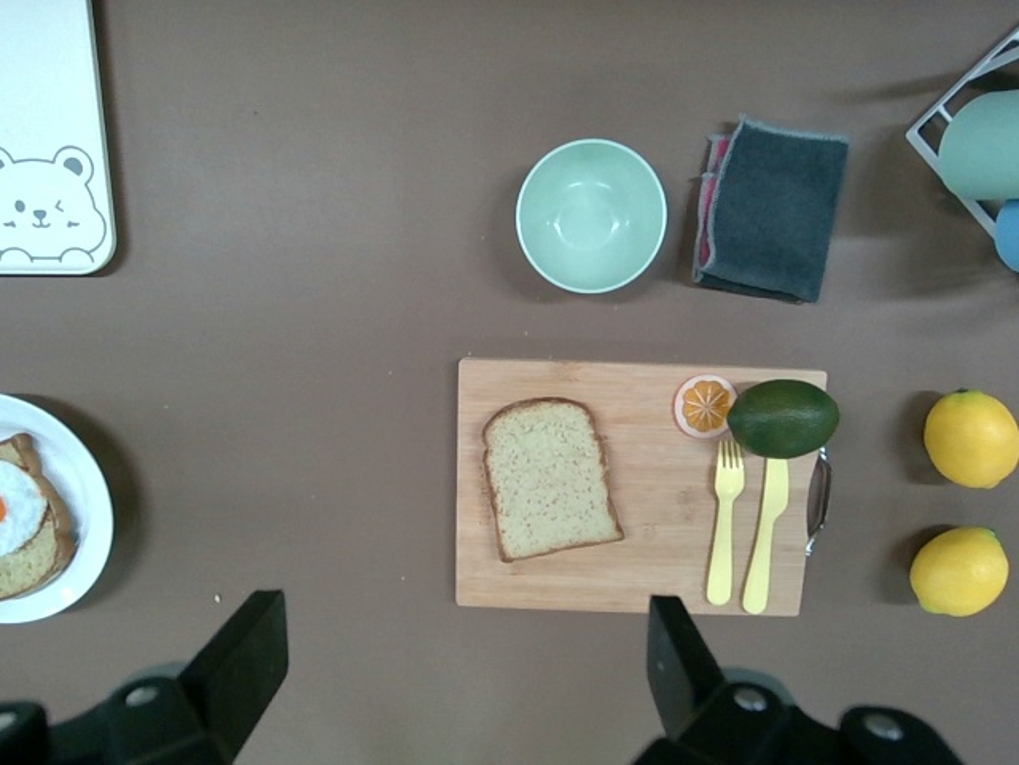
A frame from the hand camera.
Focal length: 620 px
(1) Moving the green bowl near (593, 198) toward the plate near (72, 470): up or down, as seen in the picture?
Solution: down
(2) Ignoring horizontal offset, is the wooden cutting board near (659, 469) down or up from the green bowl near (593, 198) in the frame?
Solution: down
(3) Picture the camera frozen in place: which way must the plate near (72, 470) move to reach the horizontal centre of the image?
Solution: right
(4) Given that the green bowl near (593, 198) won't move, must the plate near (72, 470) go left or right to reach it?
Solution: right
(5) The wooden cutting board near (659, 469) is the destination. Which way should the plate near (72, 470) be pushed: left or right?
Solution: right
